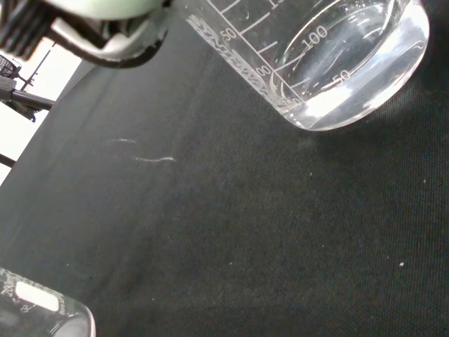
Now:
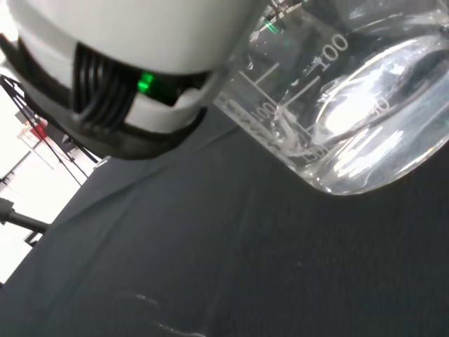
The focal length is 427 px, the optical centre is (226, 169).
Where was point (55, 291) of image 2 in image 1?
[56, 153]
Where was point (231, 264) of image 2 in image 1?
[200, 93]
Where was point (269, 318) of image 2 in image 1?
[227, 130]
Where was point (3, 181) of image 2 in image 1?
[29, 82]
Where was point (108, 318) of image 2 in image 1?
[96, 163]
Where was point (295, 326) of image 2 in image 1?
[248, 131]
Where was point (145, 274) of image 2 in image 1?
[127, 121]
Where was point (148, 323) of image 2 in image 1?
[127, 159]
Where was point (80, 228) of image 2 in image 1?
[78, 97]
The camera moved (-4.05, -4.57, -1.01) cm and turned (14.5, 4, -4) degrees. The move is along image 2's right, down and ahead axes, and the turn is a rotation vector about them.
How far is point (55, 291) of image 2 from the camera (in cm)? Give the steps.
In image 1: (56, 153)
Lens distortion: small
Corrected for the turn = (56, 153) rotated by (-14.5, -4, 4) degrees = (14, 250)
Parallax in x = 14 - 55 = -41 px
Pixels from centre = 14 - 226 = -212 px
Depth = (focal length * move right - pixels from centre * move ahead) / parallax = (427 * (-4.05) - (-212) * (-1.01)) / (-41) = (-1729.35 - 214.12) / (-41) = -1943.47 / (-41) = 47.4 cm
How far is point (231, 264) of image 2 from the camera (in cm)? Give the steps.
In image 1: (200, 93)
Lens distortion: small
Corrected for the turn = (200, 93) rotated by (-14.5, -4, 4) degrees = (172, 199)
Parallax in y = 199 - 264 = -65 px
Pixels from centre = 199 - 169 = 30 px
Depth = (focal length * move down - pixels from centre * move ahead) / parallax = (427 * (-4.57) - 30 * (-1.01)) / (-65) = (-1951.39 - (-30.3)) / (-65) = -1921.09 / (-65) = 29.6 cm
